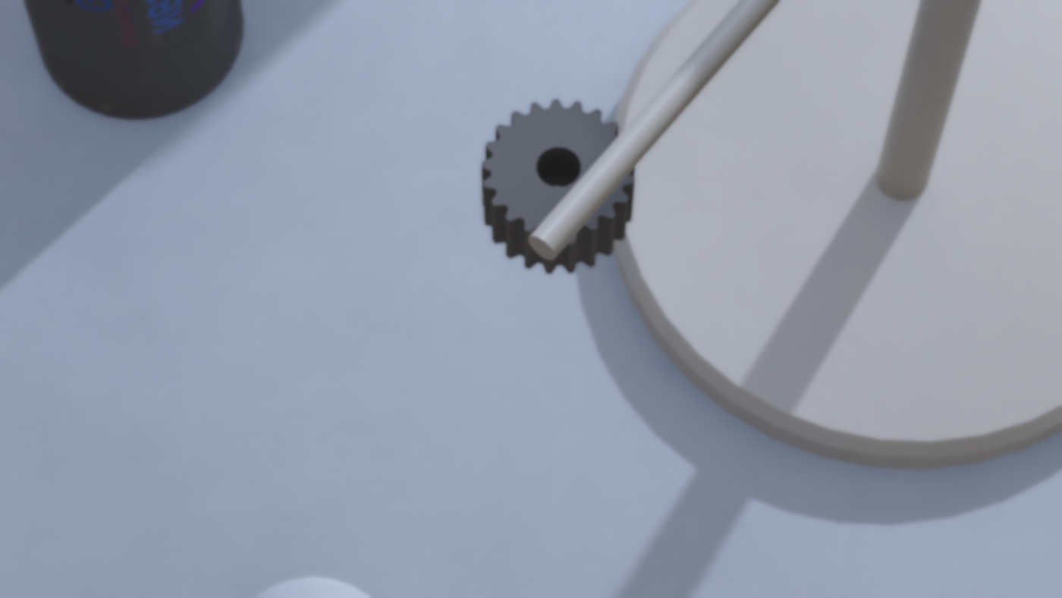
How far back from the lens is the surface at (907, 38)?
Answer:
roughly 28.2 in
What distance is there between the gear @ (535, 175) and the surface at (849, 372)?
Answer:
roughly 8.7 in
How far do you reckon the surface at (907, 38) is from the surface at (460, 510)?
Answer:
roughly 6.6 in
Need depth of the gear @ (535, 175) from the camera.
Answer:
roughly 18.7 in
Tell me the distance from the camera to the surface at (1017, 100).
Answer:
roughly 28.0 in
